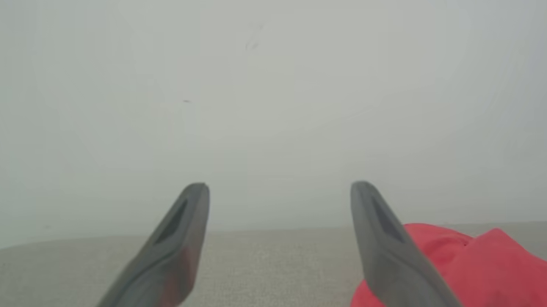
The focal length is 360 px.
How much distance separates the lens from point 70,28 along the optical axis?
565 millimetres

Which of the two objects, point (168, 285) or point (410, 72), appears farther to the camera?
point (410, 72)

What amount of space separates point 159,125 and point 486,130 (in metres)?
0.596

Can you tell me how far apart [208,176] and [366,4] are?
394mm

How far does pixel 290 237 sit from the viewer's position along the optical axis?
1.644ft

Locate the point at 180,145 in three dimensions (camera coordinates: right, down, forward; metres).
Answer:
(-0.161, -0.014, 0.629)

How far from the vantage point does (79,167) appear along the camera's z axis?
63.0cm

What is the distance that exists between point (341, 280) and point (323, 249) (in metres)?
0.073

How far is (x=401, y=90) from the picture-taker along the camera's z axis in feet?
2.054

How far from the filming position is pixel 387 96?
62.8 cm

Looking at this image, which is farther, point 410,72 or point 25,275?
point 410,72

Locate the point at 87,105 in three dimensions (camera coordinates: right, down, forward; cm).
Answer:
(-30.4, -7.9, 60.0)

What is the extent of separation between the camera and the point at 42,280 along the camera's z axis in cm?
40.7

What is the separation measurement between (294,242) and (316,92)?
0.876 feet

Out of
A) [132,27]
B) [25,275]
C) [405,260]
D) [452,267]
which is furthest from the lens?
[132,27]

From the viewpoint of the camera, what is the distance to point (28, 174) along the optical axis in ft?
2.057

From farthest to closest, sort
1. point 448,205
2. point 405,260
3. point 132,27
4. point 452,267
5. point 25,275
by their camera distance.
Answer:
1. point 448,205
2. point 132,27
3. point 25,275
4. point 452,267
5. point 405,260

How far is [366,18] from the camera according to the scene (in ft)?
1.930

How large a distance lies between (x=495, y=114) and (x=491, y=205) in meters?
0.192

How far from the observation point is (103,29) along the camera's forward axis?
0.569 m

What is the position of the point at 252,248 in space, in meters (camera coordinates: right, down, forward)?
(-0.027, 0.125, 0.472)

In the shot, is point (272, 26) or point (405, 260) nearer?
point (405, 260)

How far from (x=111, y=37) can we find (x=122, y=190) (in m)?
0.259
